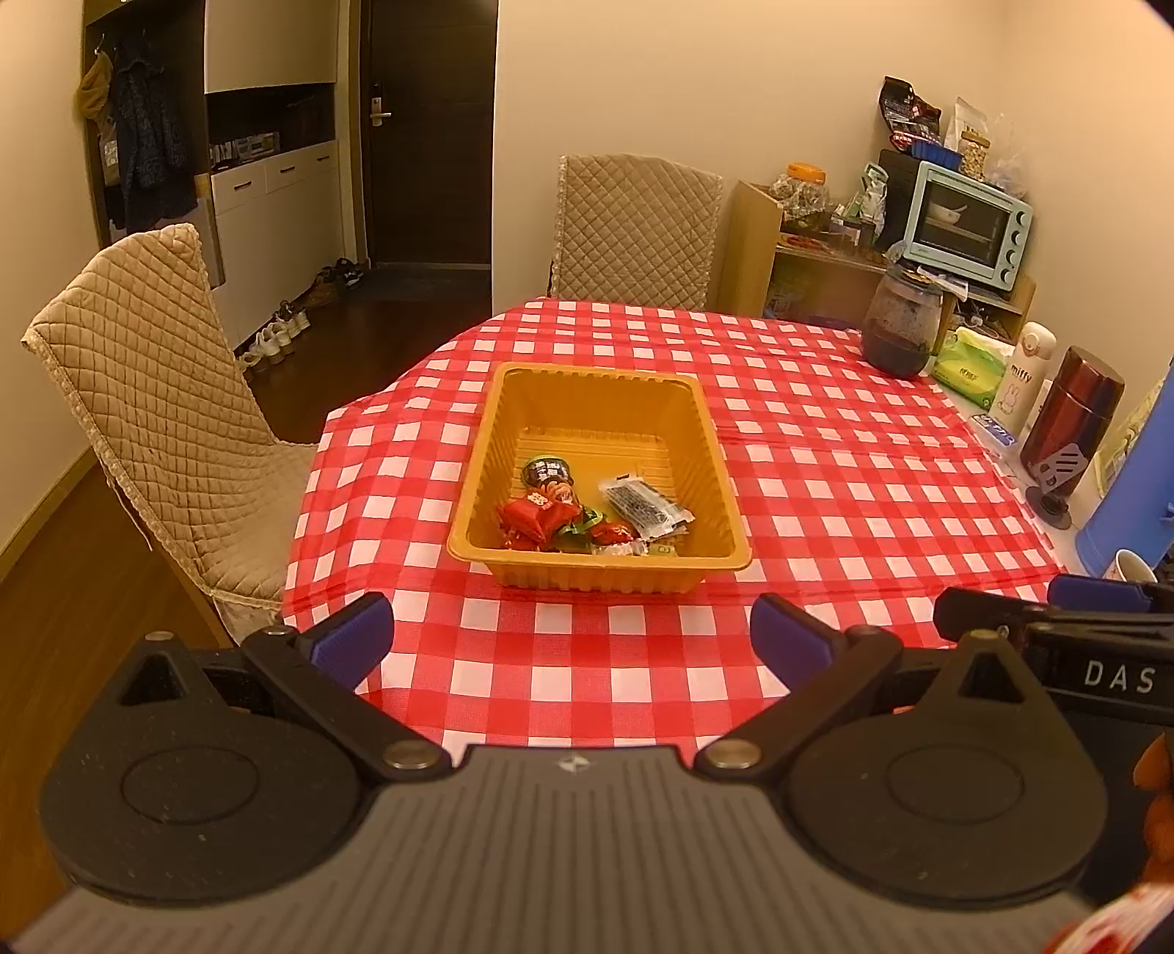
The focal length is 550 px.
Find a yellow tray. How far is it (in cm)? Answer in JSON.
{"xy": [609, 422], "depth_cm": 59.1}
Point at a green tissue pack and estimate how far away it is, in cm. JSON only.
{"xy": [972, 362], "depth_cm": 74.5}
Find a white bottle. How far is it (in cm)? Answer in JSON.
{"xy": [1017, 392], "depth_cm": 62.8}
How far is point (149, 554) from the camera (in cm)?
132.9
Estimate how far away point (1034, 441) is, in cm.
59.6
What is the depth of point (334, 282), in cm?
277.2
